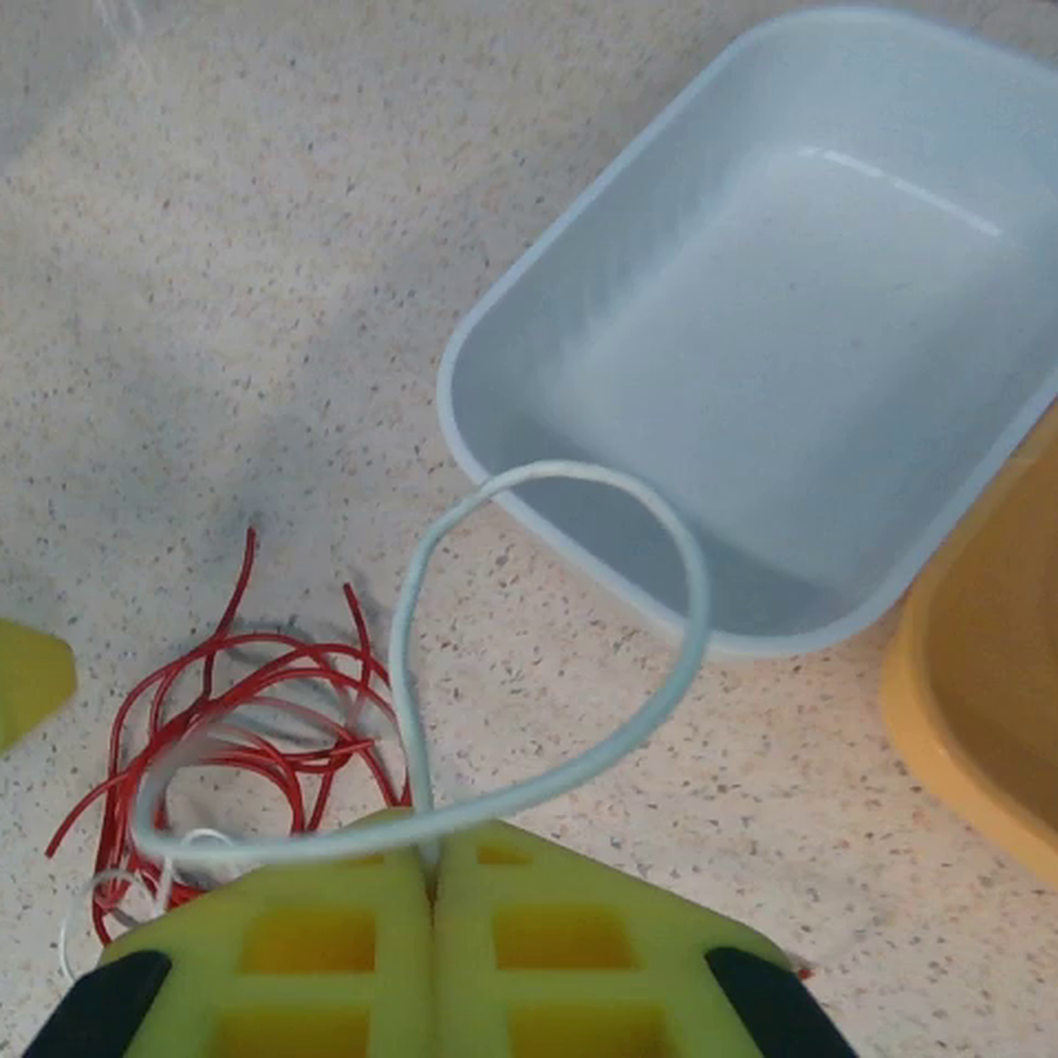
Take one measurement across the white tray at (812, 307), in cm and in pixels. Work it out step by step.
Actual size ~ 16.4 cm
Edges: (622, 154), (1008, 455)
Size in pixels = sqrt((1008 - 622)**2 + (455 - 154)**2) = 489 px
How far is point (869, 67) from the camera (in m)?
0.332
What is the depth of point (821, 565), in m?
0.310
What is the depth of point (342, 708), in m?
0.324
